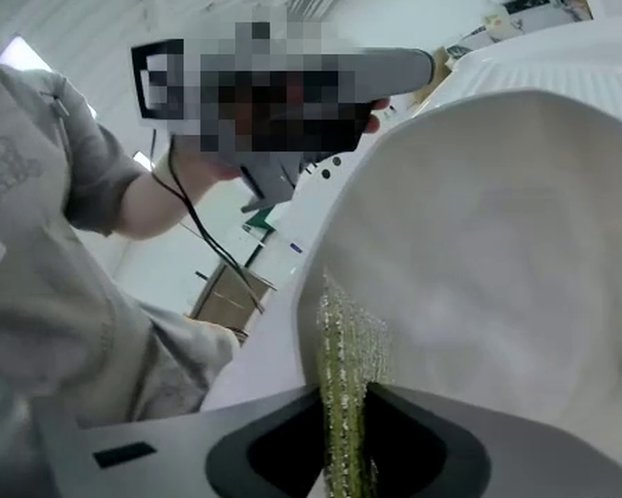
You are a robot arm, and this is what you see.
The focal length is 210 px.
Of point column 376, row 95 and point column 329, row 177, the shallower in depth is point column 376, row 95.
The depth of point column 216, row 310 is 3.221 metres.
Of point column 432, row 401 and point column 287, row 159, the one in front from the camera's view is point column 432, row 401.
